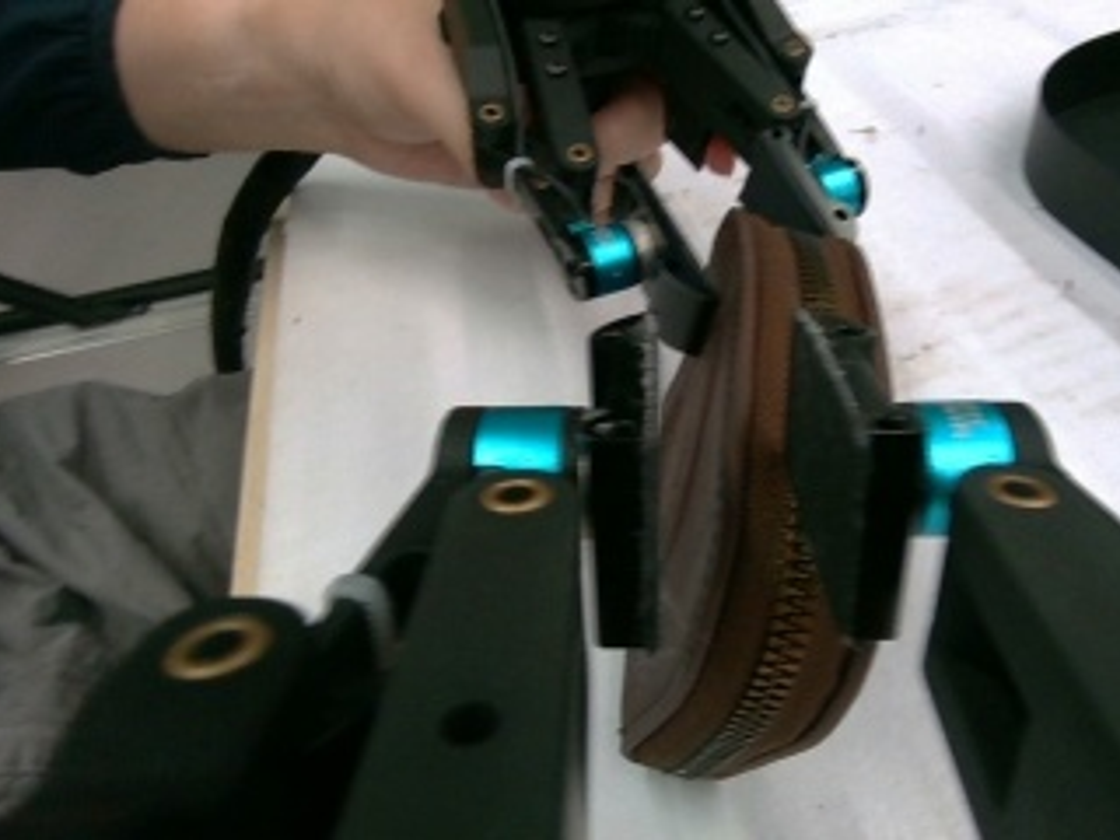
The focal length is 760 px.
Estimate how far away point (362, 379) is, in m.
0.258
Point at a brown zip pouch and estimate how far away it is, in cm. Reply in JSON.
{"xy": [743, 684], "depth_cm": 11.3}
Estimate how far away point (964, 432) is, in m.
0.089
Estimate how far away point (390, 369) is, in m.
0.260
